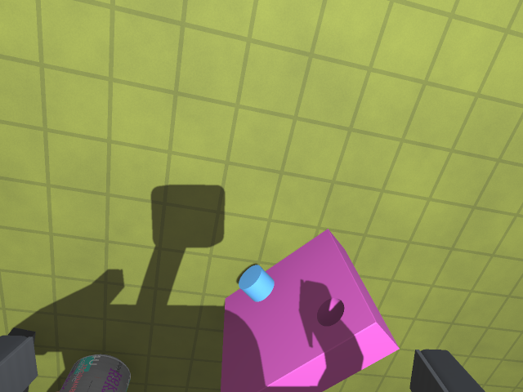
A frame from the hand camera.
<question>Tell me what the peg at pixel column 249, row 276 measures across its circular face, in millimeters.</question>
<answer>about 22 mm</answer>
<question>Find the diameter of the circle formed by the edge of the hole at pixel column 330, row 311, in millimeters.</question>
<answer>about 19 mm</answer>
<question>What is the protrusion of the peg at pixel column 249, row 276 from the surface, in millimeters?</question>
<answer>about 16 mm</answer>
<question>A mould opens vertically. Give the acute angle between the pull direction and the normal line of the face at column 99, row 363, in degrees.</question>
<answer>about 90°</answer>
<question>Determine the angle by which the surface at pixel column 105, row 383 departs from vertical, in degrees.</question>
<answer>about 0°</answer>
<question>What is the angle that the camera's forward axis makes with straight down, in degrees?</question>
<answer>about 24°</answer>
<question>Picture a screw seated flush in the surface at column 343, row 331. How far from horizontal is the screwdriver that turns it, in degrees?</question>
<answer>about 0°</answer>
